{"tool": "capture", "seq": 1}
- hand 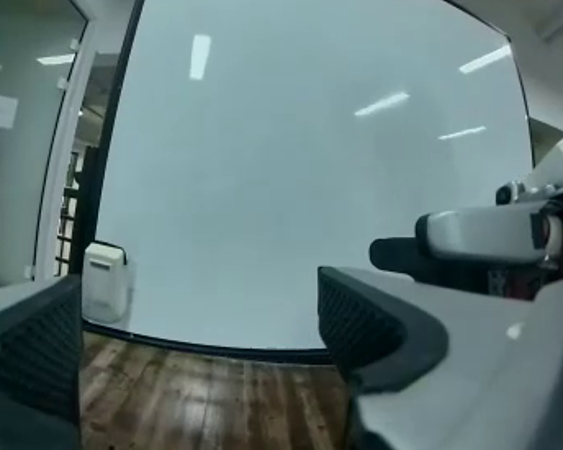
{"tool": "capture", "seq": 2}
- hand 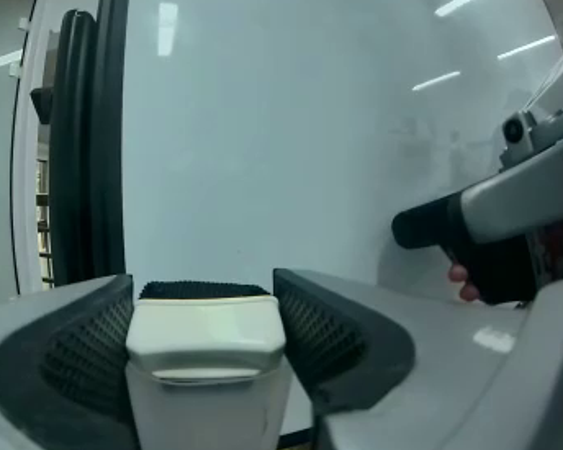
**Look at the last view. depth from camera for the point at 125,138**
0.111 m.

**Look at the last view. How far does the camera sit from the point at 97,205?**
0.104 m.

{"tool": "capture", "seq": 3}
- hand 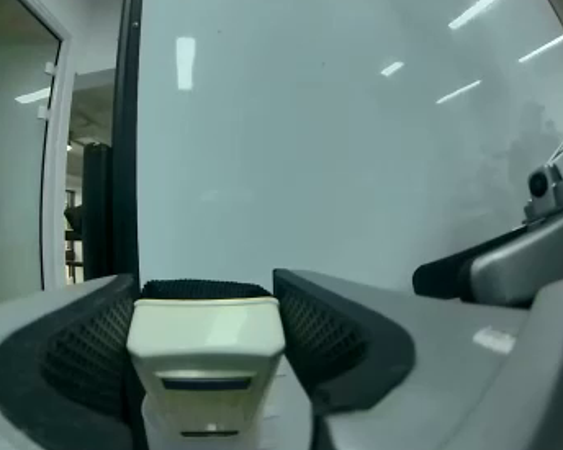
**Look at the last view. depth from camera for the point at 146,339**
0.066 m.

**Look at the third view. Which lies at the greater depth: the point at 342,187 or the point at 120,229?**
The point at 342,187.

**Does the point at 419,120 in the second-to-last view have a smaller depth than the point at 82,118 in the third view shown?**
Yes.

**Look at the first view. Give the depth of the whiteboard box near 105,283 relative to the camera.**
0.285 m.

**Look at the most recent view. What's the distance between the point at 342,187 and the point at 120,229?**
0.173 m.

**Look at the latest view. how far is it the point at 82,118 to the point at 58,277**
1.339 m.

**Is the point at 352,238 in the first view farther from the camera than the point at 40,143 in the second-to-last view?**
No.

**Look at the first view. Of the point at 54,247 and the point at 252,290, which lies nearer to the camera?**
The point at 252,290.

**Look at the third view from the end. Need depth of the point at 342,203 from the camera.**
0.449 m.

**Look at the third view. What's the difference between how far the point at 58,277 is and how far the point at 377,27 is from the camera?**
0.861 m.

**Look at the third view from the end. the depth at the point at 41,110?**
0.910 m.

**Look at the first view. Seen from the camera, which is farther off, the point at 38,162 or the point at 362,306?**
The point at 38,162.

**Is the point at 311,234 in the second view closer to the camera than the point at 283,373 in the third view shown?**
Yes.

